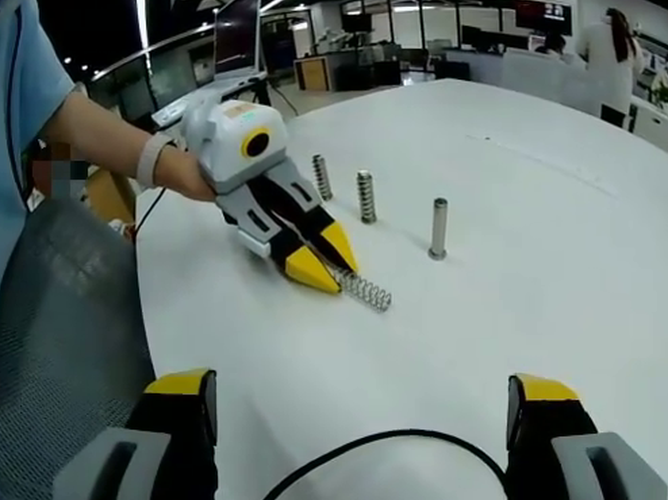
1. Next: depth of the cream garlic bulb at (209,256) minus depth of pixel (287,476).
This photo doesn't show any cream garlic bulb.
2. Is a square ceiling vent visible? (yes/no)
No
